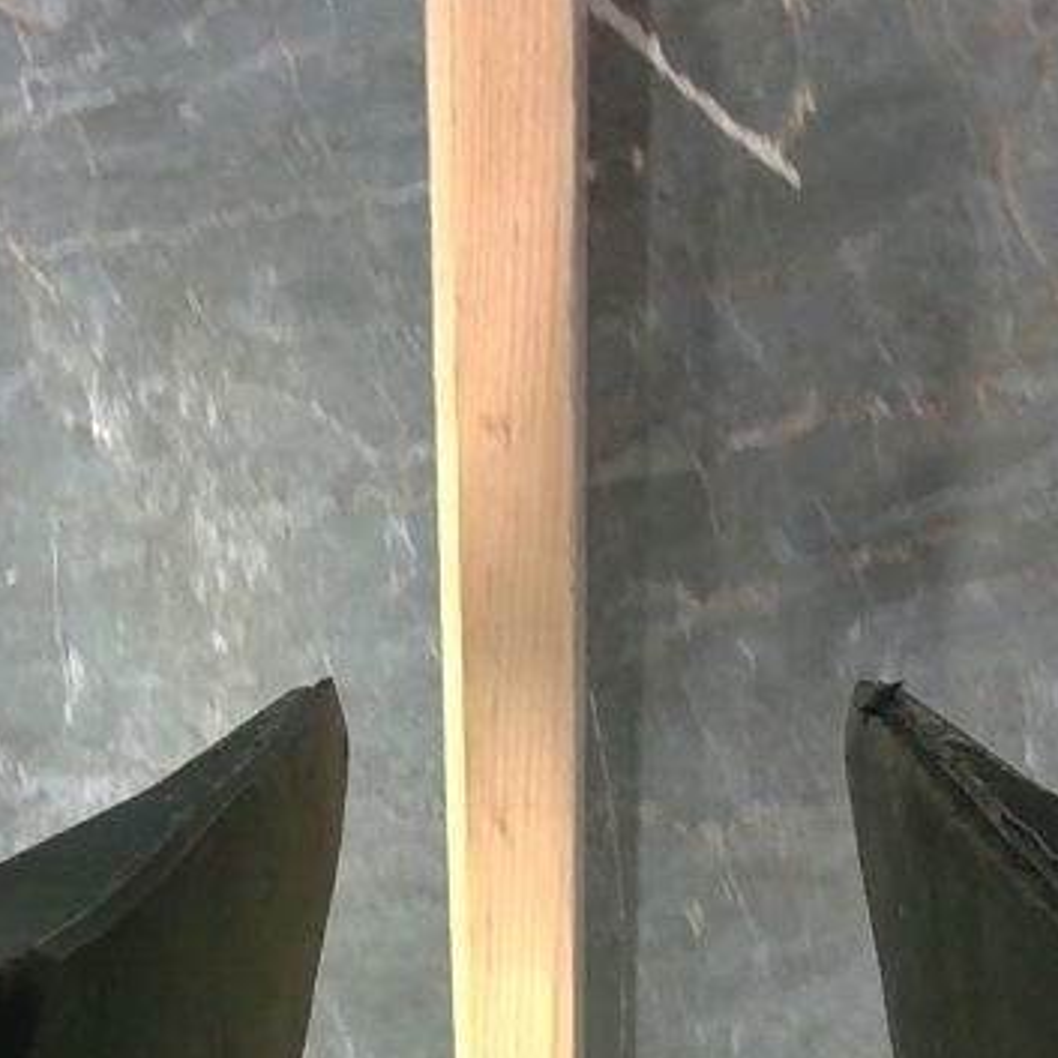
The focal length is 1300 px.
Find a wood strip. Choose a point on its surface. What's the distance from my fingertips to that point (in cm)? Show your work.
Where the fingertips would meet: at (594, 714), depth ≈ 15.0 cm
Wood strip: at (496, 660), depth ≈ 17.7 cm
Ahead = object depth - fingertip depth = 17.7 - 15.0 = 2.7 cm
Right of the fingertips ≈ -1.4 cm
Down from the fingertips ≈ -0.4 cm
Total distance = √(ahead² + right² + down²) = √(2.7² + (-1.4)² + (-0.4)²) = 3.1 cm
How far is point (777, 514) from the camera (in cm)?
18.4
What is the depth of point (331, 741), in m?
0.138
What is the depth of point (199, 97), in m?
0.172
